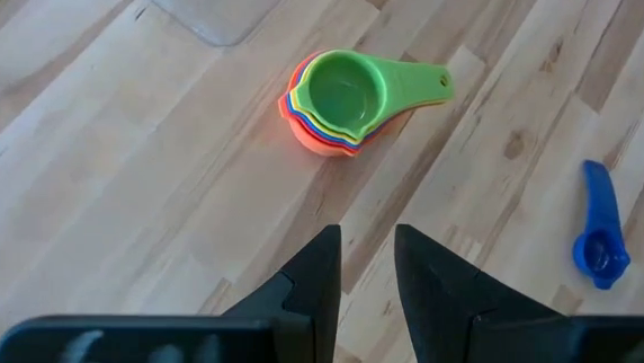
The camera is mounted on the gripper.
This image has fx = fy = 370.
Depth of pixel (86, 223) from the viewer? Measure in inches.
about 11.9 inches
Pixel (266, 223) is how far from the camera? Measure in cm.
about 32.6 centimeters
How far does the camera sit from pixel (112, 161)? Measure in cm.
about 31.2 centimeters
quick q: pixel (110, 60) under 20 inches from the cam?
yes
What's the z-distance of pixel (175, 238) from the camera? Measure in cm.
about 31.2 centimeters
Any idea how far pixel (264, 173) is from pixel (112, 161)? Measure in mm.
about 126 millimeters
